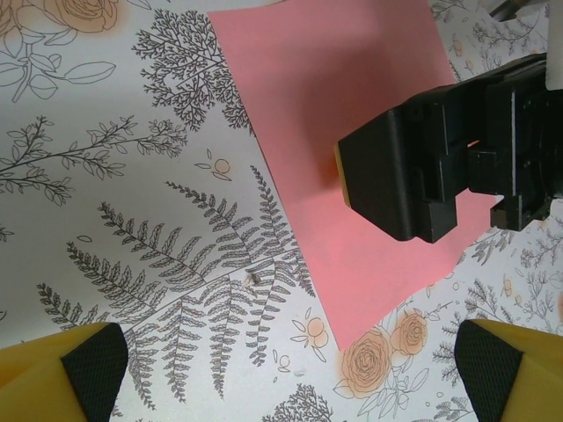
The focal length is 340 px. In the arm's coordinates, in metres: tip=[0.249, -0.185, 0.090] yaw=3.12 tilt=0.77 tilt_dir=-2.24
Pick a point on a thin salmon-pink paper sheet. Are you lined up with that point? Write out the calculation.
Thin salmon-pink paper sheet: pixel (318, 66)
Going straight down, the gripper lands at: (206, 305)
Gap right in the image ≈ 0.064 m
Gap up in the image ≈ 0.135 m
Image right, in the arm's axes = (cos(yaw), sin(yaw)) = (cos(3.12), sin(3.12)) = (-1.000, 0.022)
Image up, in the arm's axes = (-sin(yaw), cos(yaw)) = (-0.022, -1.000)
Move = gap right × image right + gap up × image up = 0.064 × (-1.000, 0.022) + 0.135 × (-0.022, -1.000) = (-0.067, -0.134) m
Goal = tip + move = (0.249, -0.185) + (-0.067, -0.134) = (0.182, -0.319) m
Distance to move = √((-0.067)² + (-0.134)²) = 0.150 m
Lined up (within 0.02 m)? 0.150 ≥ 0.02, so no
